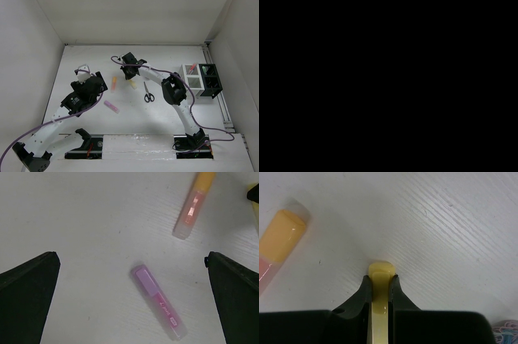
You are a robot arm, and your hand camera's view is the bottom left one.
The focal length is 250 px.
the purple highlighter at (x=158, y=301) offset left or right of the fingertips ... 0.029 meters to the right.
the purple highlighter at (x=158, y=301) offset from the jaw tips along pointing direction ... 0.059 meters.
